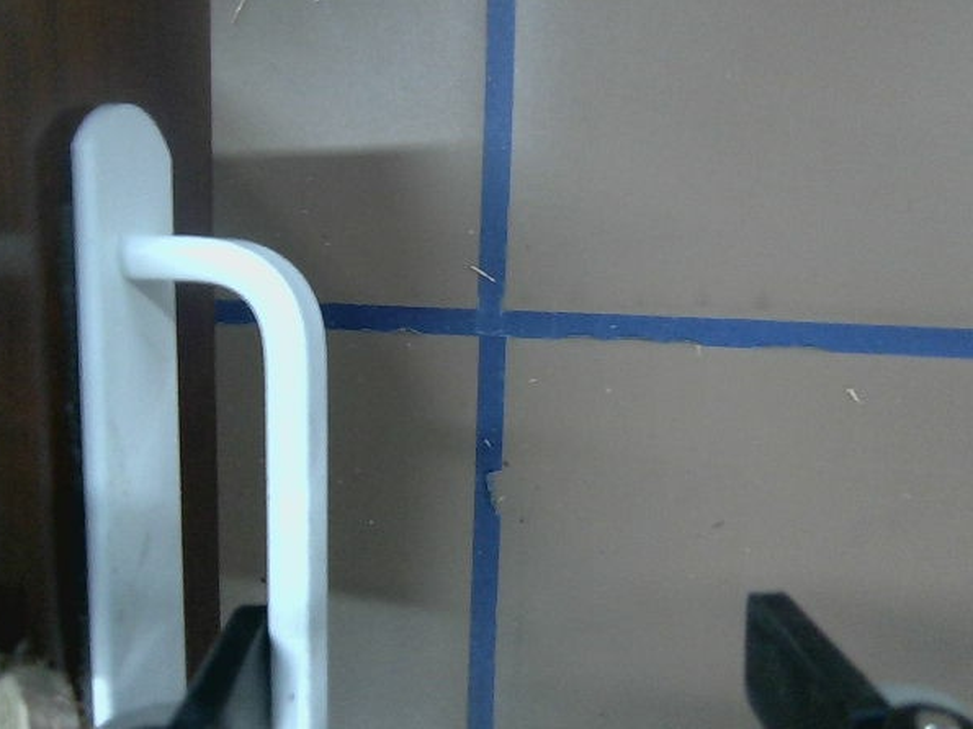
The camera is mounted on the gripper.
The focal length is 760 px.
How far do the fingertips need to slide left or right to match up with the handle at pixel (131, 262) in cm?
6.6 left

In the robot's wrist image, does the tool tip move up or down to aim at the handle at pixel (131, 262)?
up

